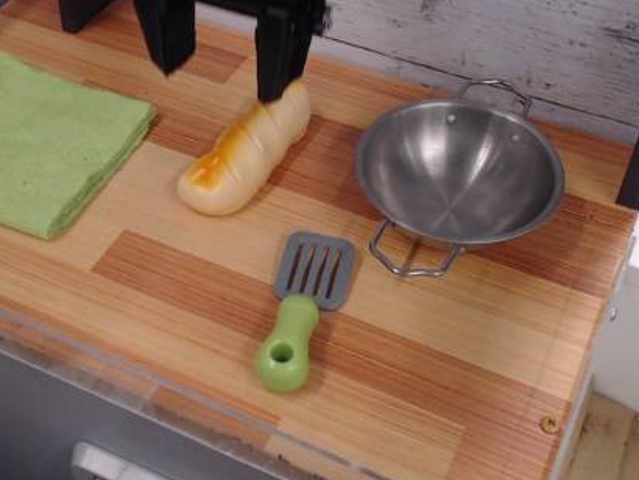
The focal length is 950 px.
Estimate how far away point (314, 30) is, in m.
0.40
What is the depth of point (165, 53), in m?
0.44
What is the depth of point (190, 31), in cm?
45.3
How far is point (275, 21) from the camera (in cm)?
39.0
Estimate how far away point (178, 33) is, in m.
0.44
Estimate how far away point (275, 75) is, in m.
0.41
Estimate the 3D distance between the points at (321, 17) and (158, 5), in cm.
7.7
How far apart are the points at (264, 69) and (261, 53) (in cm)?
0.8
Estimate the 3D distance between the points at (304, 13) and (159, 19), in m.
0.07
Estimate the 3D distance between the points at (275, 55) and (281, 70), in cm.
0.8
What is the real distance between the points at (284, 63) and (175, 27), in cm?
6.5
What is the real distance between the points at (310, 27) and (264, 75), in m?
0.03
